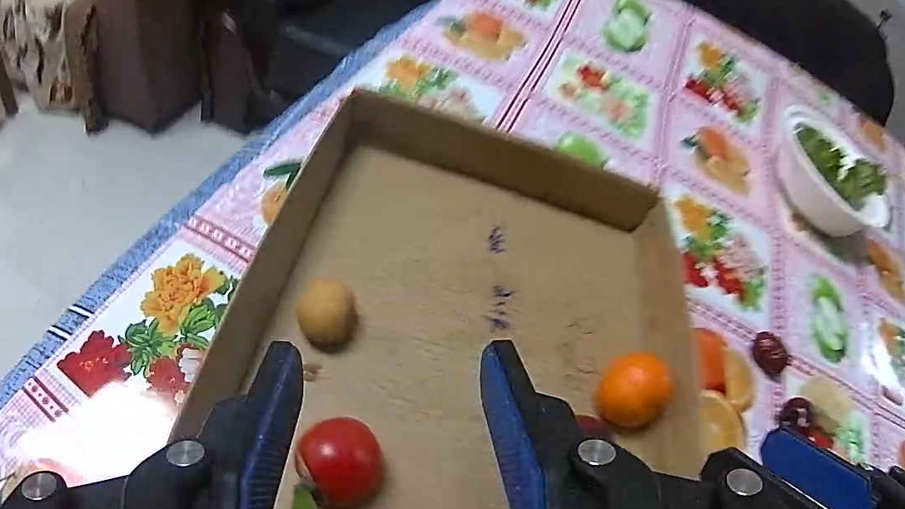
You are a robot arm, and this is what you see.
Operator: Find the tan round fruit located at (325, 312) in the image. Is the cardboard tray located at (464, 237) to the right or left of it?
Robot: Right.
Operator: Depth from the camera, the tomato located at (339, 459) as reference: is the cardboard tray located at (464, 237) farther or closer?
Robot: Farther.
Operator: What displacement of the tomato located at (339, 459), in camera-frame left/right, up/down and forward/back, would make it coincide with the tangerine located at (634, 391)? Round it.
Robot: Right 5 in, then up 0 in, then forward 2 in.
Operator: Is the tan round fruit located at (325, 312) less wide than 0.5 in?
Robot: No.
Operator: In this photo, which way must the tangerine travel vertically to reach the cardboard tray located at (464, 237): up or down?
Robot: Up.
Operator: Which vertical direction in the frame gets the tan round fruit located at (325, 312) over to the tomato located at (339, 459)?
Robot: Down.
